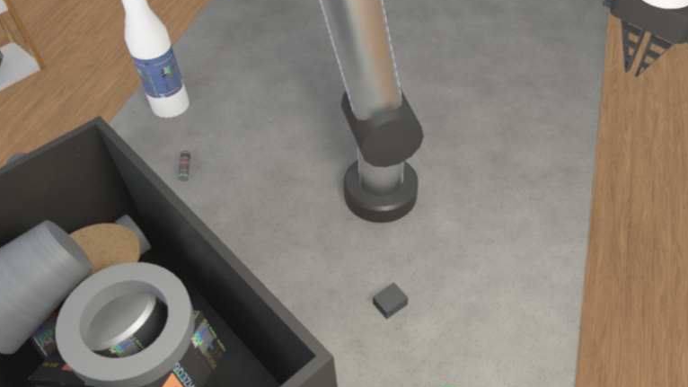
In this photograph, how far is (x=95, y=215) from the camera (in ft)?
2.35

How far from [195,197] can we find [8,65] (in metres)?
1.60

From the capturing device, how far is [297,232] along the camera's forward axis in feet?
2.67

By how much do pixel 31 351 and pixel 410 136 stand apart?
51.3cm

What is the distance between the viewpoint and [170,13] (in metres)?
2.28

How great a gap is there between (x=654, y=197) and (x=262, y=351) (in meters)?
1.37

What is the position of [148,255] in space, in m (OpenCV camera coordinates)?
(-0.257, 0.082, 0.797)

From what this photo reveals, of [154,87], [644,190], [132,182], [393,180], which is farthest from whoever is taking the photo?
[644,190]

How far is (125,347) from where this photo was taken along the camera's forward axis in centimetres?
55.6

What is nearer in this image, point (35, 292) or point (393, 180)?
point (35, 292)

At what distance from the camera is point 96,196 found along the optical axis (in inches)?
27.56

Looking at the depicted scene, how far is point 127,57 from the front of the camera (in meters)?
2.12

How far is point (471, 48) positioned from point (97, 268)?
0.73m

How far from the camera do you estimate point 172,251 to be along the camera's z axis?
28.84 inches

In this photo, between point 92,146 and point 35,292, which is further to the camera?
point 92,146

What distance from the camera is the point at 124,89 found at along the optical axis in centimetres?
200.6

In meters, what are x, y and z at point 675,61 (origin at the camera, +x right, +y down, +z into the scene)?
(1.115, -0.444, 1.991)
